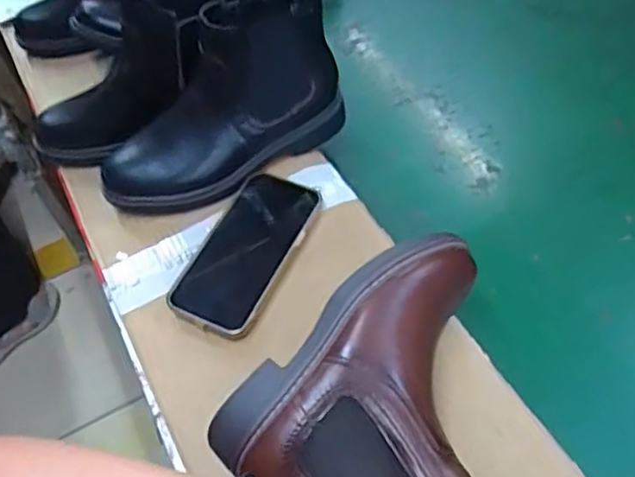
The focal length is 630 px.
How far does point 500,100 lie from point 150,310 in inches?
17.43

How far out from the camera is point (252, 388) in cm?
43.0

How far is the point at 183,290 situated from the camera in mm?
550

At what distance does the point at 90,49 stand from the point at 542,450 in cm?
68.2

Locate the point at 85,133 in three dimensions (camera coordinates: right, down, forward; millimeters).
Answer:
(-240, -109, 652)

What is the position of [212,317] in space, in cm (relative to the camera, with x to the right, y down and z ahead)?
(-8.9, 6.7, 53.3)

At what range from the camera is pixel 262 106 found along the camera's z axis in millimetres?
580

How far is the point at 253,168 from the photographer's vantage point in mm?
620

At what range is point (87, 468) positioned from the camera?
358 millimetres

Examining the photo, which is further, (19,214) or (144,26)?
(19,214)

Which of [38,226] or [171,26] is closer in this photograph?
[171,26]

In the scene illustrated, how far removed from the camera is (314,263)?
1.844 ft

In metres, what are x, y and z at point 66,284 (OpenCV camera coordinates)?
(-0.608, 0.112, 1.523)

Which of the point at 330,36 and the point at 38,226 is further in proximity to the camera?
the point at 38,226

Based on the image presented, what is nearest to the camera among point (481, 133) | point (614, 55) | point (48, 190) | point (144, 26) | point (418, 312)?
point (418, 312)

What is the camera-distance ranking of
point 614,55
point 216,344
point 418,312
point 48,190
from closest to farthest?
point 418,312
point 216,344
point 614,55
point 48,190

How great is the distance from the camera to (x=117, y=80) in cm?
62.5

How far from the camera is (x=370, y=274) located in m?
0.45

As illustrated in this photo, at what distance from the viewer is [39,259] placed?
1.57 meters

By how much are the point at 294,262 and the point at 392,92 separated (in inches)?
10.90

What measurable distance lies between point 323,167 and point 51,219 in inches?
44.19

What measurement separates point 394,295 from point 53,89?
0.60 m

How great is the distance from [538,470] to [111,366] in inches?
48.10
